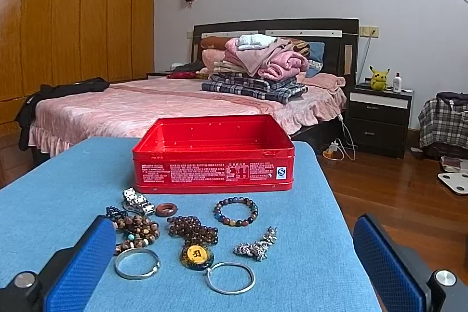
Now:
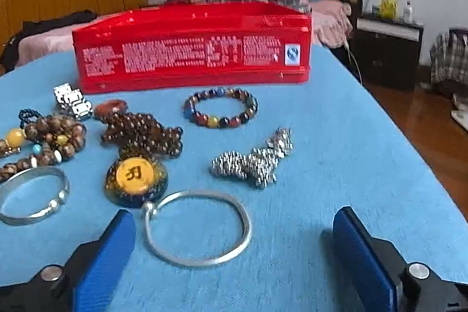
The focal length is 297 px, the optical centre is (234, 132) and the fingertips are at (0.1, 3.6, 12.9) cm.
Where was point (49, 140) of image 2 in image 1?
[139, 232]
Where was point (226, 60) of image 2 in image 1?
[238, 177]
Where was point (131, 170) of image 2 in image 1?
[195, 252]
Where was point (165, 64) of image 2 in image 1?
[198, 178]
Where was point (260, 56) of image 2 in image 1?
[260, 174]
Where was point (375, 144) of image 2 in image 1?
[326, 236]
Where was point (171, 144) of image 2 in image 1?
[212, 237]
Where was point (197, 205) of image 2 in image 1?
[229, 268]
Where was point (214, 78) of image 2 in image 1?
[230, 188]
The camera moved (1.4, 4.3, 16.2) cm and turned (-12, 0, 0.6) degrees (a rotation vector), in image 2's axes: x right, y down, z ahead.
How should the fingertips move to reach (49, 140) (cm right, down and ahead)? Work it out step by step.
Match in image 1: (139, 232)
Lens distortion: too large to triangulate
Depth ≈ 16.9 cm
Right of the camera ≈ -12.2 cm
Down from the camera ≈ 0.5 cm
Offset = (right, down, depth) - fingertips = (-12.2, 0.5, 16.9) - (0.1, 3.6, 12.9) = (-12.3, -3.1, 4.0) cm
Would the fingertips close on that exact spot? no
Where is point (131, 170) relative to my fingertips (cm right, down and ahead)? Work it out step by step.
Match in image 1: (195, 252)
Lens distortion: small
Corrected for the turn = (195, 252) rotated by (12, 0, -0.6) degrees = (198, 185)
Disparity in x = 198 - 131 = 67 px
Pixels from centre = 198 - 234 = -36 px
Depth = (focal length · move right - pixels from centre · move ahead) / disparity = (297 · 1.4 - (-36) · 16.2) / 67 = (415.8 - (-583.2)) / 67 = 999 / 67 = 14.9 cm
Right of the camera ≈ -5.4 cm
Down from the camera ≈ 2.0 cm
Offset = (right, down, depth) - fingertips = (-5.4, 2.0, 14.9) - (0.1, 3.6, 12.9) = (-5.5, -1.6, 2.0) cm
Would the fingertips close on that exact spot? no
